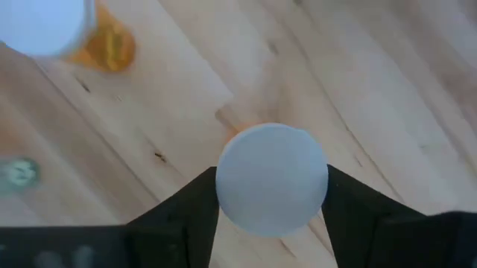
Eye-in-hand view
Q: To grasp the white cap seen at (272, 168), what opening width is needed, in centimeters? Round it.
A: 4 centimeters.
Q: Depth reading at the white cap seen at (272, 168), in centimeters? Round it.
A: 9 centimeters.
